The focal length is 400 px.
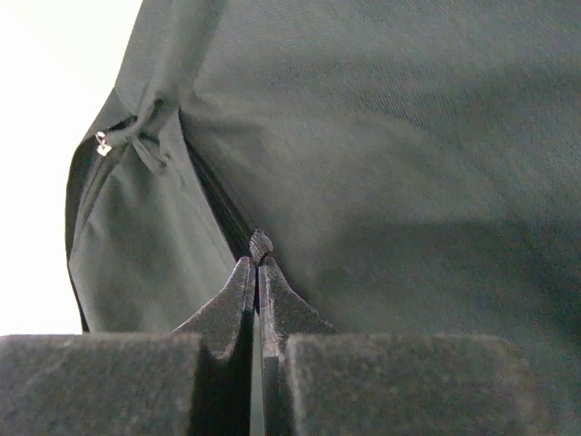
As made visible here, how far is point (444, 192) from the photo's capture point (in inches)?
5.22

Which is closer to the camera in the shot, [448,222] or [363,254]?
[448,222]

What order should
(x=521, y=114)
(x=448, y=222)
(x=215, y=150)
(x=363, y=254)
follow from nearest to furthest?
(x=521, y=114) → (x=448, y=222) → (x=363, y=254) → (x=215, y=150)

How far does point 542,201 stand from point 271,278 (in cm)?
7.8

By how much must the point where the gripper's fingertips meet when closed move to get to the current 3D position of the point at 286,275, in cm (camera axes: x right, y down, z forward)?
(1.1, 0.9, 3.5)

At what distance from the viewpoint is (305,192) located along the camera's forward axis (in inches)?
6.70

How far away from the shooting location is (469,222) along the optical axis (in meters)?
0.131

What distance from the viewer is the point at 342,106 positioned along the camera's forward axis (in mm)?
145

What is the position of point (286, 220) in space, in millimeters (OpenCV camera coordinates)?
(-2, 1, 179)

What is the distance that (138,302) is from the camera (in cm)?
27.5

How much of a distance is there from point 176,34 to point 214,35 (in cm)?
2.3

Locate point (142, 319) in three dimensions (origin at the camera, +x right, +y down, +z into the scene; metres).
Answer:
(-0.108, 0.074, 0.279)

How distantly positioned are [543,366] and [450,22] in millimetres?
108

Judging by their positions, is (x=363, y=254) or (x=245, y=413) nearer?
(x=245, y=413)

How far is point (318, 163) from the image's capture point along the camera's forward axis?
163 millimetres

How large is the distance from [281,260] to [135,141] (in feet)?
0.397

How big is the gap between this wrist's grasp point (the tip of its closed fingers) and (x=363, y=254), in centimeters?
4.3

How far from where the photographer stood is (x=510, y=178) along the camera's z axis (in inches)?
4.60

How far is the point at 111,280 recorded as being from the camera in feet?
0.863

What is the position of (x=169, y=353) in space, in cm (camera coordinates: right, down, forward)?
(-1.0, 1.2, 3.3)

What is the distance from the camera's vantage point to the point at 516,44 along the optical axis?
0.102 m

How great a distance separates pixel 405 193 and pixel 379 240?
0.071 ft

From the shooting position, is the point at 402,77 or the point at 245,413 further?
the point at 402,77

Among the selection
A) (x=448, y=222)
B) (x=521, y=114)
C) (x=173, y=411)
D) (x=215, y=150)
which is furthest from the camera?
(x=215, y=150)

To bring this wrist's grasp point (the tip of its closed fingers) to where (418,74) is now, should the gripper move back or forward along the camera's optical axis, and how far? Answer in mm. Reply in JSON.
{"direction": "back", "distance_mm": 28}

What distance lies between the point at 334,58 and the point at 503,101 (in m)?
0.055

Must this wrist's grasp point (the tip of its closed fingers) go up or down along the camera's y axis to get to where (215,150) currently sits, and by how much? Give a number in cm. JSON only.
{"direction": "up", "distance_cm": 5.1}
